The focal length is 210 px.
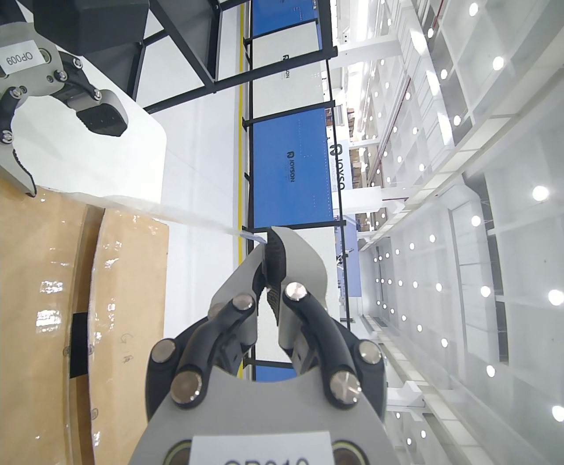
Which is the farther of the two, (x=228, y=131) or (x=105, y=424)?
(x=228, y=131)

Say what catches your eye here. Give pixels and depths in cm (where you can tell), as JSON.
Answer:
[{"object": "box", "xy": [40, 273], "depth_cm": 16.7}, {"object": "tape", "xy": [145, 208]}]

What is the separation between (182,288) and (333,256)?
1515 millimetres

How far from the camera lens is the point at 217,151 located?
2.066 metres

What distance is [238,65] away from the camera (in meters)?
2.643

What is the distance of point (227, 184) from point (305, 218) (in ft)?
3.090

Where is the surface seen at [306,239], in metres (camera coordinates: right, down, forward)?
(0.355, 0.091, 2.408)

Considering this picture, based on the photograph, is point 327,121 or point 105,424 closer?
point 105,424

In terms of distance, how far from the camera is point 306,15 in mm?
2823

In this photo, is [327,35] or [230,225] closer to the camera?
[327,35]

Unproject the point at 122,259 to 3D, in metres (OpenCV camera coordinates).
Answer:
(-0.176, 0.031, 0.243)

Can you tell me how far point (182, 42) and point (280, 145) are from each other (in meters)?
2.301

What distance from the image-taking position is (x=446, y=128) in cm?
334.0

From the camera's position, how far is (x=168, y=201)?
1.430 m

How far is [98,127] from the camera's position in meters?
0.225

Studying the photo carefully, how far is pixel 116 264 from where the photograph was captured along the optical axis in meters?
0.235

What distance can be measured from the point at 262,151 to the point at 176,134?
138.2 centimetres

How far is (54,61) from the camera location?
0.154 m
